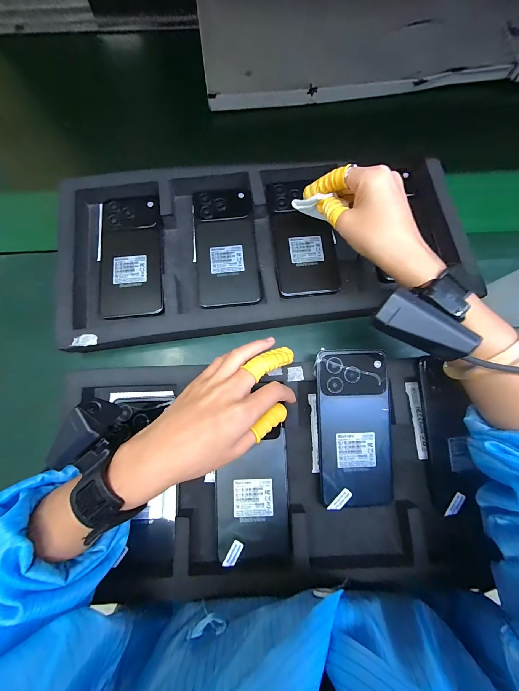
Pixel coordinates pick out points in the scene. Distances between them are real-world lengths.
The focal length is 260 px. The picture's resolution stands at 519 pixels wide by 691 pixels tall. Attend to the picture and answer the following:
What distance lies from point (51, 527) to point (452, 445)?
14.66 inches

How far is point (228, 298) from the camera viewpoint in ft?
1.00

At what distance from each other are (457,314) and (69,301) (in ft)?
1.24

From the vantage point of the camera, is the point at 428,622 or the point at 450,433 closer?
the point at 428,622

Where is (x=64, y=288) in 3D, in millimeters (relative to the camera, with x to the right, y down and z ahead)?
(-221, -65, 293)

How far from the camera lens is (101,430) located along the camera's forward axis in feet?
0.68

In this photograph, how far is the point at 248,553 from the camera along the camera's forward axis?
0.838ft

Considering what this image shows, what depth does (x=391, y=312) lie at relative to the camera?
0.20 metres

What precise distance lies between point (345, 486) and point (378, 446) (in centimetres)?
5.4

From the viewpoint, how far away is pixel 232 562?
0.25 m

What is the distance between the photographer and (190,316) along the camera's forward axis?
29.2 centimetres

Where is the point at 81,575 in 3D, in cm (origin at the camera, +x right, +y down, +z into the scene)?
(-13.8, 17.8, 20.0)

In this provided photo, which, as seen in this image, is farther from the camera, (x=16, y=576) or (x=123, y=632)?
(x=123, y=632)

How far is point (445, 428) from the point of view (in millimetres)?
274

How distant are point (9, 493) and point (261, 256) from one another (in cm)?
33.1

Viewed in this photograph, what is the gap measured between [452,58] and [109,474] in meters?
0.72

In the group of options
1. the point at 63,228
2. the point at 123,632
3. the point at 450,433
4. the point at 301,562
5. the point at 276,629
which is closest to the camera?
the point at 276,629

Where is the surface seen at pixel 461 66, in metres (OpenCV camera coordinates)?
(0.314, -0.435, 0.401)

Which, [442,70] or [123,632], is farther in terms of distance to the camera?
[442,70]

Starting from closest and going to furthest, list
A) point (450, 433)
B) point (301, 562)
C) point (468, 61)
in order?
point (301, 562)
point (450, 433)
point (468, 61)

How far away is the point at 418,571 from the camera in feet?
0.79

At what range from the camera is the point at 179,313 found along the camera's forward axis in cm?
29.0

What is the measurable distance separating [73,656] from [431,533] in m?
0.31
